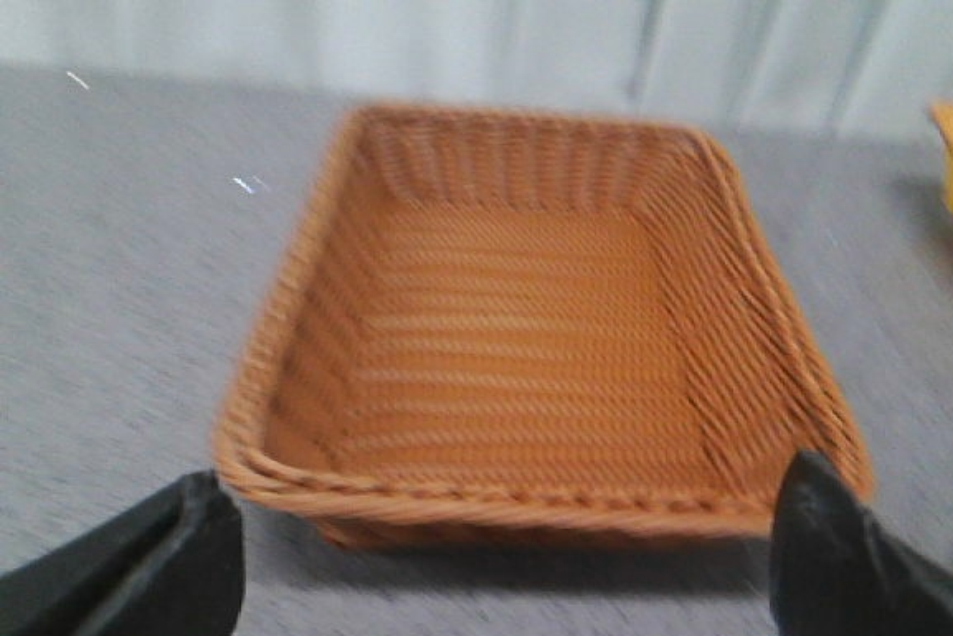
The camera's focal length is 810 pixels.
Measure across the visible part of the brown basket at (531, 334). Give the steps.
Real size ~ 24.3 cm
Opposite edges: (257, 327), (804, 323)
Size in the image = sqrt((804 - 257)**2 + (327 - 323)**2) = 547 px
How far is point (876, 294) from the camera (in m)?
0.53
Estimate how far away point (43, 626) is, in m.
0.07
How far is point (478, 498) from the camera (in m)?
0.27
